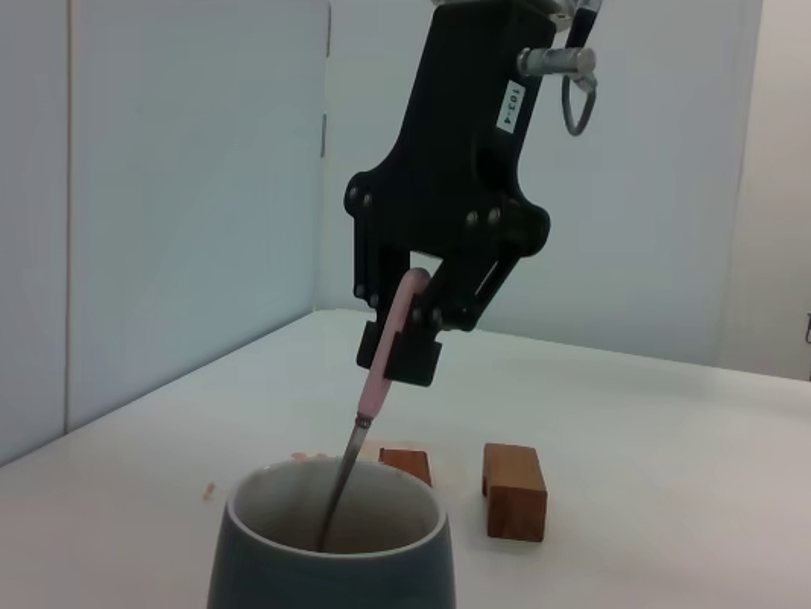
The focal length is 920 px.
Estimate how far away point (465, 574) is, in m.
0.462
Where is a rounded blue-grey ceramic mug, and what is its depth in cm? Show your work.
Position in the image: (331, 558)
Opposite edges: (219, 533), (450, 533)
Size in pixels = 450 - 219 = 231 px
Real size ≈ 7.9 cm
Distance = focal length · real size / size in pixels = 920 · 7.9 / 231 = 31.5 cm
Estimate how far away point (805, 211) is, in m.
2.345
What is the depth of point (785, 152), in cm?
234.0
